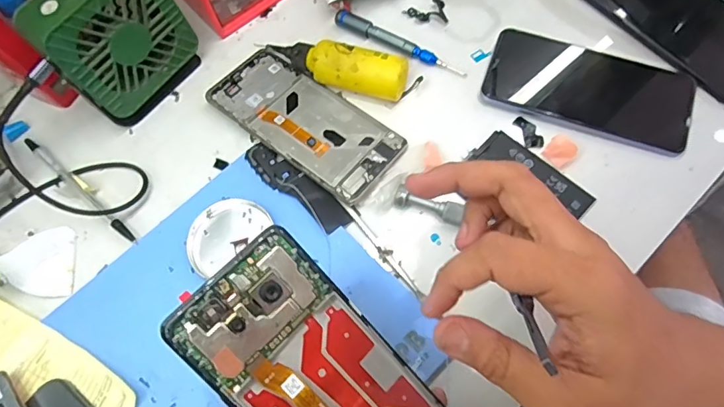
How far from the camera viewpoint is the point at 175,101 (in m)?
0.430

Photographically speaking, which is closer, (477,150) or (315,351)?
(315,351)

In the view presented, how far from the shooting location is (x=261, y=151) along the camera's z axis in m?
0.392

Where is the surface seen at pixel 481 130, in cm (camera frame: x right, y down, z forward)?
(9.8, -6.0, 39.6)

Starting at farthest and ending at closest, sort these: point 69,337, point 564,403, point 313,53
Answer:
point 313,53 → point 69,337 → point 564,403

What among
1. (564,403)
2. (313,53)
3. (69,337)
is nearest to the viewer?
(564,403)

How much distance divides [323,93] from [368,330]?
0.227 meters

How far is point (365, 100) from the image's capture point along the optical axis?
1.366ft

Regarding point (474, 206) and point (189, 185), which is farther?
point (189, 185)

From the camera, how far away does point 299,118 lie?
0.406 metres

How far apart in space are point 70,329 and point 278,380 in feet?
0.656

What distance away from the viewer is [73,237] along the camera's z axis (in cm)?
38.6

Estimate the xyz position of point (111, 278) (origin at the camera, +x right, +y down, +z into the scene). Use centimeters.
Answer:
(-18.9, 5.7, 37.0)

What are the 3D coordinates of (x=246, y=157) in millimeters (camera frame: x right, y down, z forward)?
(-92, -37, 391)

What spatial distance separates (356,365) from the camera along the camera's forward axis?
10.22 inches

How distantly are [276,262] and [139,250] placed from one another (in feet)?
0.599

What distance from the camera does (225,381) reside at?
232 mm

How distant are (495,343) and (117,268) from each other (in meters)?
0.289

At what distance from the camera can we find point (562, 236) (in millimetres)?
225

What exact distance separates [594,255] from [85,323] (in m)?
0.337

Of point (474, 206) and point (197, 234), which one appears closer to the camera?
point (474, 206)

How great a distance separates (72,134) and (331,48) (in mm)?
236

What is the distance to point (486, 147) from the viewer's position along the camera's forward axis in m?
0.386
